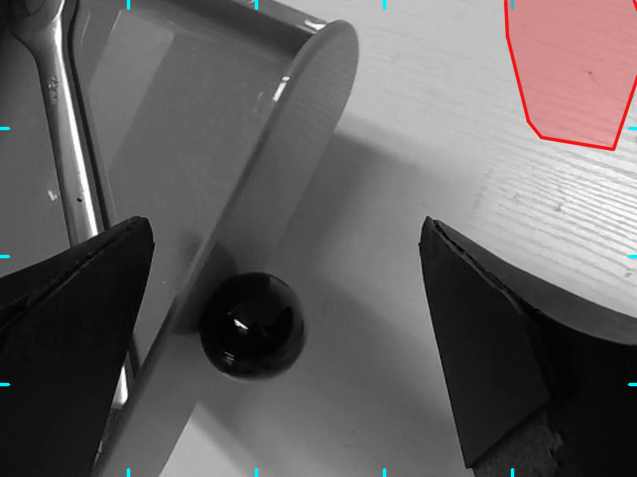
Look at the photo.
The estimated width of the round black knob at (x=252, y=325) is 0.029m.
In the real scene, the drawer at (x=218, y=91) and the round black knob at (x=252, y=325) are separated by 0.079m, point to point.
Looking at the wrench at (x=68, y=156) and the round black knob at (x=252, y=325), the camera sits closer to the round black knob.
